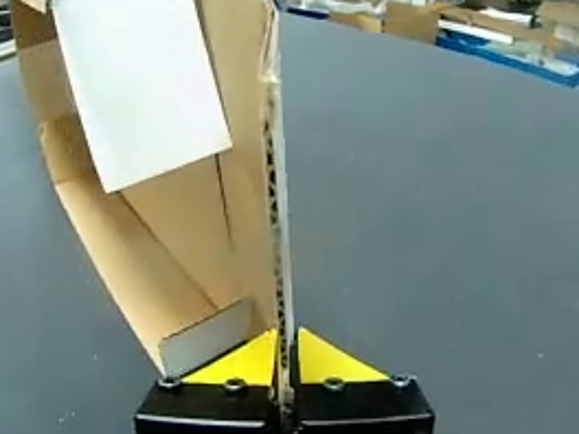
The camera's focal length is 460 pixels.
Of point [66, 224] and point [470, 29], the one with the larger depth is point [470, 29].
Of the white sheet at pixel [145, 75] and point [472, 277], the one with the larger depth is point [472, 277].
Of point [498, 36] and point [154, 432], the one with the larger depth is point [498, 36].
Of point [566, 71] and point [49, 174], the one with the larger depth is point [566, 71].
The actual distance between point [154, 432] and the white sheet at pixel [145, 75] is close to 8.4 cm.
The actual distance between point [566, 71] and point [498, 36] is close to 47.2 cm.
